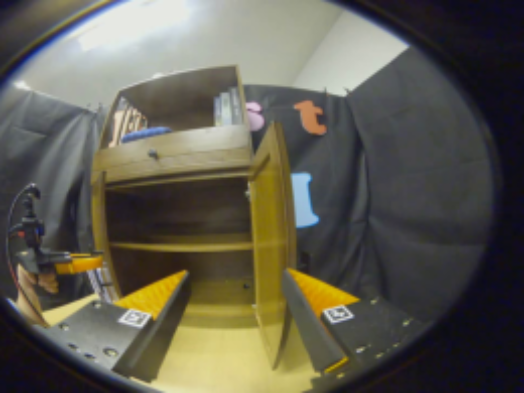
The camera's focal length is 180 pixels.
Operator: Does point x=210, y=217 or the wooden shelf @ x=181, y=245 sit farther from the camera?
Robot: The more distant is point x=210, y=217.
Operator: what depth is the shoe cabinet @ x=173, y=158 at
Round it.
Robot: It's roughly 43cm from the lens.
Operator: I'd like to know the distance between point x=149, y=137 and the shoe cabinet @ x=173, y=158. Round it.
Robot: Roughly 13cm.
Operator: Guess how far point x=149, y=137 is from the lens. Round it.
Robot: 43cm.
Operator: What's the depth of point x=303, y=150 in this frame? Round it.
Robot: It's about 91cm away.
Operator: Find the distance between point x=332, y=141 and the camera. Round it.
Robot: 94cm.
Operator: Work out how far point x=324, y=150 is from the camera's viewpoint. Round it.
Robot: The depth is 92cm.
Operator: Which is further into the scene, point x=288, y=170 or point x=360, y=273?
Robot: I think point x=360, y=273.
